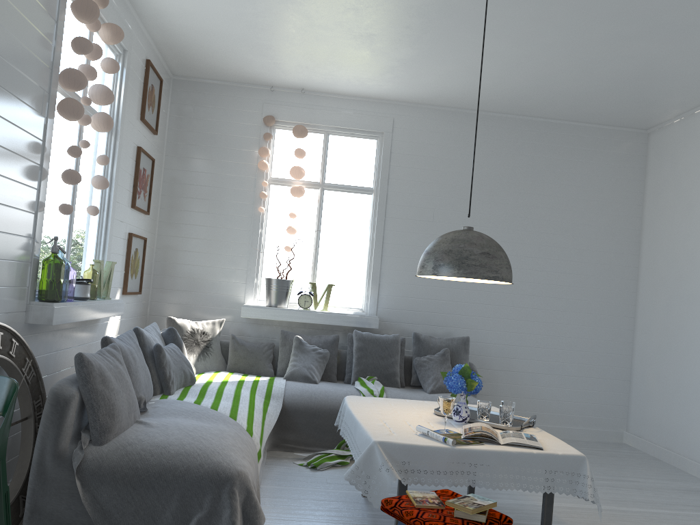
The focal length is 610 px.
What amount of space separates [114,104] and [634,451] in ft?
20.6

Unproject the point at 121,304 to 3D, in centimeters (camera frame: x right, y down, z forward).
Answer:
(-190, 26, 505)

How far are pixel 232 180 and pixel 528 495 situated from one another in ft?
14.4

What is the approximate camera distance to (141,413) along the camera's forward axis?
157 inches

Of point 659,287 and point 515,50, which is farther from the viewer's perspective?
point 659,287

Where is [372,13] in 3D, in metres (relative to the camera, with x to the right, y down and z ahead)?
(0.18, -2.07, 4.82)

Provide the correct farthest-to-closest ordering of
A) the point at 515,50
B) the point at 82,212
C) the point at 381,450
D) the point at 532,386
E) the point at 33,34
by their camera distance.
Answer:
the point at 532,386 → the point at 515,50 → the point at 82,212 → the point at 33,34 → the point at 381,450

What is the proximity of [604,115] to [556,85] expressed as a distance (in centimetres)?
109

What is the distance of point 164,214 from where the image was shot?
6.70m

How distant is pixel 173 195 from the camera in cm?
671

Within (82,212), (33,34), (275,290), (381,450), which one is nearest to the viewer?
(381,450)

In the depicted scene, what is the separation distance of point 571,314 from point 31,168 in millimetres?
5758

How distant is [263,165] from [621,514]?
15.5 ft

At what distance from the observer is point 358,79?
20.8 feet

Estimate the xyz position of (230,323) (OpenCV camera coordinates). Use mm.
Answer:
(-1331, 557, 6726)

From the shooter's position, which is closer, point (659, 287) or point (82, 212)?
point (82, 212)

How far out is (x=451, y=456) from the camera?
3.04m

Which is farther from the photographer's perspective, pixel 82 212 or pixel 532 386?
pixel 532 386

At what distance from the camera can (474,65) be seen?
18.6 feet

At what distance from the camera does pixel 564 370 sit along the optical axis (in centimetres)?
703

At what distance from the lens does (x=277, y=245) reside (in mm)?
6862

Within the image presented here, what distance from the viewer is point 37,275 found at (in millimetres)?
3935

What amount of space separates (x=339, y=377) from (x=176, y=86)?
3676mm
